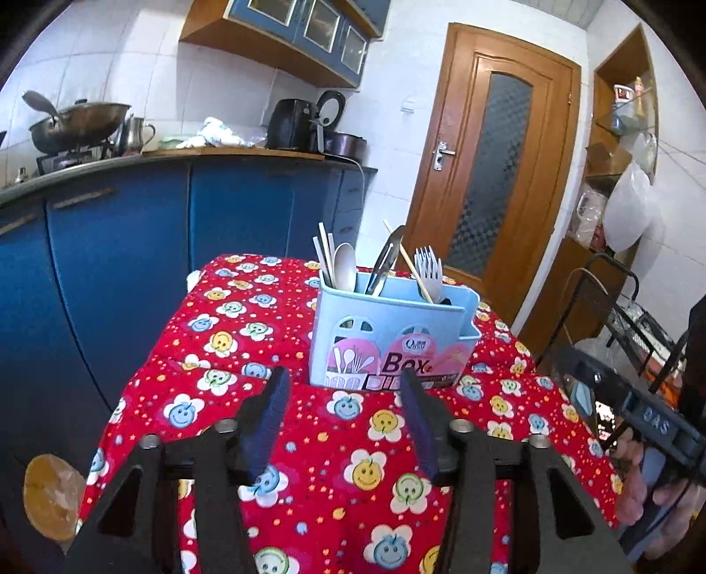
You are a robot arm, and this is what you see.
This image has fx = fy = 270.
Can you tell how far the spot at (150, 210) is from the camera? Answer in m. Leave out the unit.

0.482

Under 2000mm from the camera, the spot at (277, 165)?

Yes.

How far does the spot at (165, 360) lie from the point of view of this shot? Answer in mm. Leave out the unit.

250

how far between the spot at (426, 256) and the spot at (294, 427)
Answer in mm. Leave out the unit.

229

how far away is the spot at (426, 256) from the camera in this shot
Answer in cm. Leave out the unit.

30.1

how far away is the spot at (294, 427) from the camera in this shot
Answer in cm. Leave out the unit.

22.6

